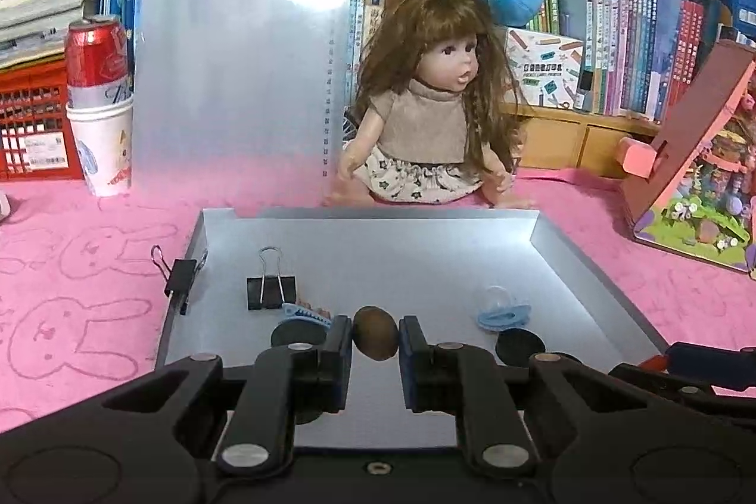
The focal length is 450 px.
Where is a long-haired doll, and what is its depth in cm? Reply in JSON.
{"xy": [434, 138], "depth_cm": 45.4}
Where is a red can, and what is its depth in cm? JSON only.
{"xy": [97, 46], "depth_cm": 33.0}
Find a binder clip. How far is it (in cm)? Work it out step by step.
Position in the image: (268, 291)
Edges: (246, 279), (293, 276)
Apparent size = √((293 − 246)² + (279 − 276)²) = 47 px
Real size ≈ 3.2 cm
Distance = focal length × real size / apparent size = 450 × 3.2 / 47 = 30.6 cm
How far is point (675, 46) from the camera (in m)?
0.56
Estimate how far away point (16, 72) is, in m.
0.36
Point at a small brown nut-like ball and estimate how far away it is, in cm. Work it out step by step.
Position in the image: (375, 329)
Edges: (375, 307), (375, 360)
Apparent size = 360 − 307 = 53 px
Real size ≈ 1.9 cm
Distance = focal length × real size / apparent size = 450 × 1.9 / 53 = 16.1 cm
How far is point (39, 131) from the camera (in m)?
0.41
